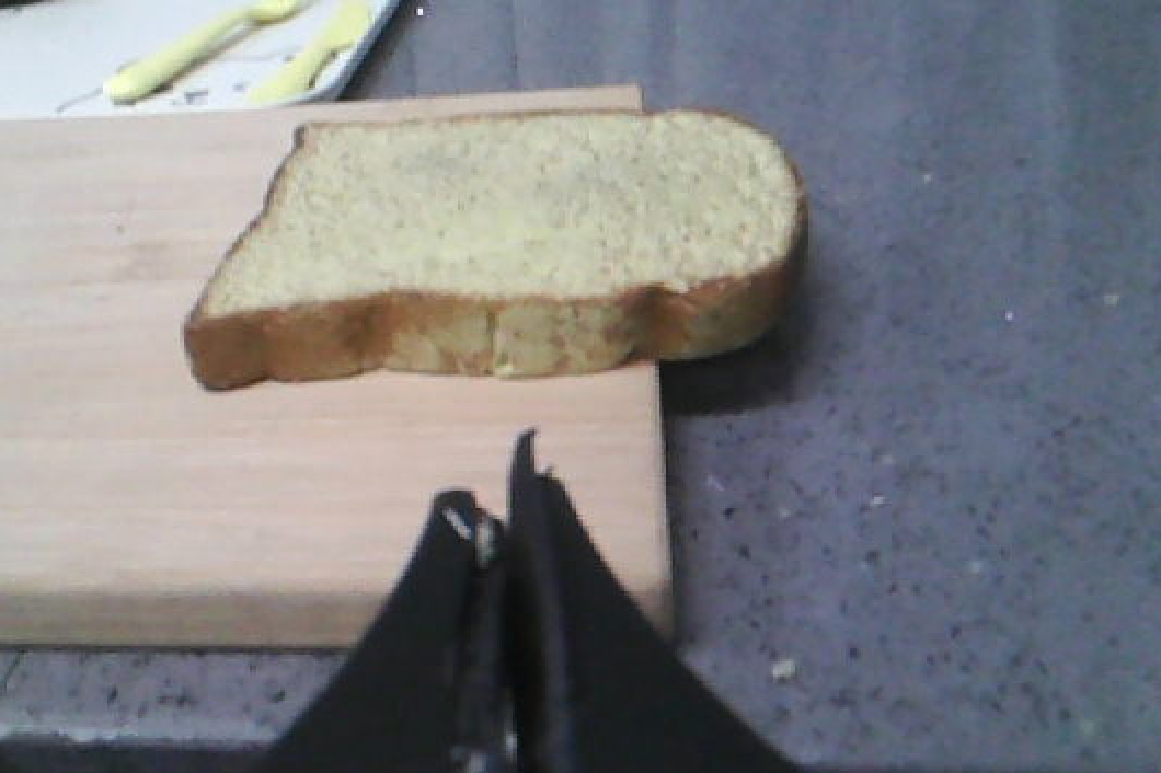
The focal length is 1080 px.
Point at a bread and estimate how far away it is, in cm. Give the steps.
Location: (555, 241)
Edges: (227, 257), (803, 233)
Size in pixels = sqrt((803 - 227)**2 + (257 - 233)**2) = 576 px
Physical size ~ 13.8 cm
Distance = focal length * physical size / size in pixels = 1080 * 13.8 / 576 = 25.9 cm
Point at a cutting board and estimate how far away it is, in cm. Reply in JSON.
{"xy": [18, 474], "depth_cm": 22.8}
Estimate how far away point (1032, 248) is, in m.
0.30
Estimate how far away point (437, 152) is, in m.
0.31
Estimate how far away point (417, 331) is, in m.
0.24
